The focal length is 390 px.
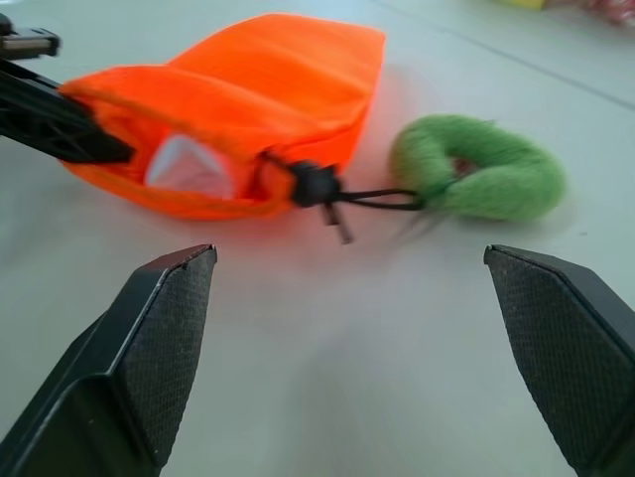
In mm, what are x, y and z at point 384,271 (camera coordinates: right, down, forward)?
(28, 13, 154)

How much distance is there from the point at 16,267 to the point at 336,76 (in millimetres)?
177

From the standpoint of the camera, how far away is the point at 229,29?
23.2cm

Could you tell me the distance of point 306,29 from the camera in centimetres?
23.5

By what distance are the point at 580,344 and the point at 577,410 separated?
11 millimetres

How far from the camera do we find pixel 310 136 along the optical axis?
0.504 feet

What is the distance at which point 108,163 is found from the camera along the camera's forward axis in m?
0.178

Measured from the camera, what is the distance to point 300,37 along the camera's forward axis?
0.228 m

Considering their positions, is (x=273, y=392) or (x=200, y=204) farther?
(x=200, y=204)

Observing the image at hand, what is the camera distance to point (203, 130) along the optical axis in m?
0.149

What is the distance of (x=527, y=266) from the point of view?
0.272 feet

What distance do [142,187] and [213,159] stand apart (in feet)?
0.133

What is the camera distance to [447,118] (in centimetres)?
19.2

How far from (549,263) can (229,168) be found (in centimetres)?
11.7

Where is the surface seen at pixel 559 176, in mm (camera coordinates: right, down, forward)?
(107, -27, 169)

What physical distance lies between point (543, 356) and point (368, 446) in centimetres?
5.7

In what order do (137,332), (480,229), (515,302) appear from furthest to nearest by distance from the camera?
(480,229) > (515,302) > (137,332)

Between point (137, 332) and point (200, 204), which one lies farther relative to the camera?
point (200, 204)

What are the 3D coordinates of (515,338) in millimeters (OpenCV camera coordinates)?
(45, 22, 87)

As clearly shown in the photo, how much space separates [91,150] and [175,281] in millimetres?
130

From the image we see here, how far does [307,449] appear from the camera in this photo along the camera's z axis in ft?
0.360

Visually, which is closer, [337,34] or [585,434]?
[585,434]

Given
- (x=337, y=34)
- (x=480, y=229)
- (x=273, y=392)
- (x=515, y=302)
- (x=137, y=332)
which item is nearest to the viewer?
(x=137, y=332)
